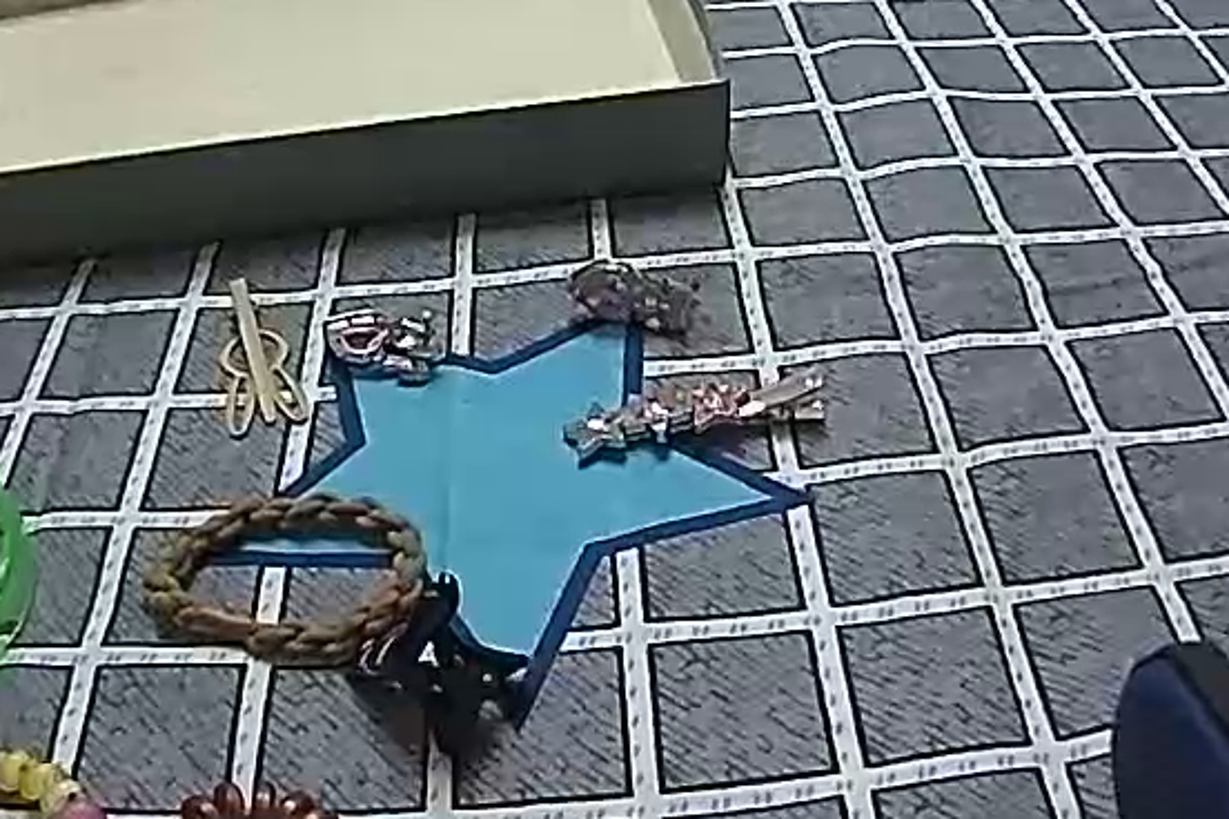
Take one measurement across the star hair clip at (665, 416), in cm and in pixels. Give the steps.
Physical size ≈ 6.3 cm
Edges: (566, 432), (823, 391)
Size in pixels = √((823 - 566)² + (432 - 391)²) = 260 px
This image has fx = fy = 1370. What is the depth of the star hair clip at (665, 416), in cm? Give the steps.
Distance from the camera = focal length · physical size / size in pixels = 1370 · 6.3 / 260 = 33.2 cm
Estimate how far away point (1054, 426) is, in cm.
31.6
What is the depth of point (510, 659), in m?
0.262
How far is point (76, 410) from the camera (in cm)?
35.0
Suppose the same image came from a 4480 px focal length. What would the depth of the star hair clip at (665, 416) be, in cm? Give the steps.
Distance from the camera = focal length · physical size / size in pixels = 4480 · 6.3 / 260 = 108.6 cm
